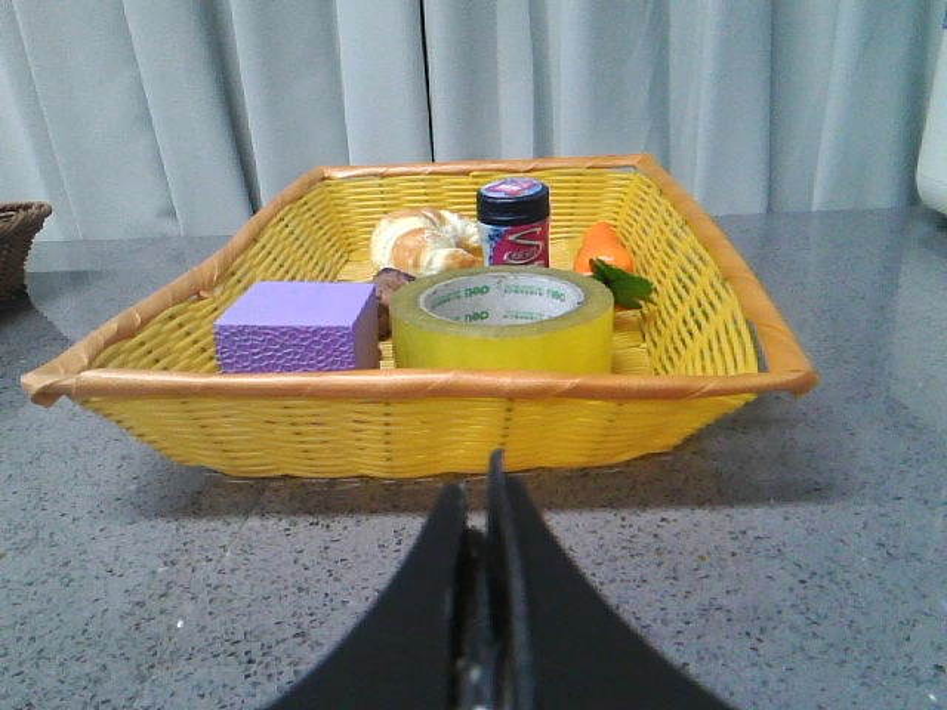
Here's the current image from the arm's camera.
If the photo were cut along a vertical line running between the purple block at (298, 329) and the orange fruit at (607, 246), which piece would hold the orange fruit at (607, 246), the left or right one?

right

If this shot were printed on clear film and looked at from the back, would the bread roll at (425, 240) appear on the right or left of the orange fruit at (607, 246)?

right

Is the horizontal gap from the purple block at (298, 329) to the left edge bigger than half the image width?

no

